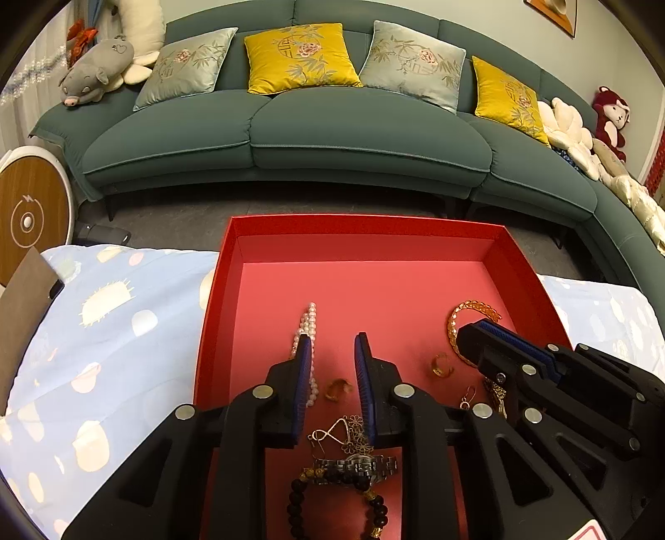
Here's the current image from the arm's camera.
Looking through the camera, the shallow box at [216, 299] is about 0.137 m away.
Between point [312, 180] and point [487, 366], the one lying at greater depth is point [312, 180].
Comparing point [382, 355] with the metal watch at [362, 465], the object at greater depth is point [382, 355].
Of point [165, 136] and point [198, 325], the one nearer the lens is point [198, 325].
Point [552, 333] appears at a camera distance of 0.144 m.
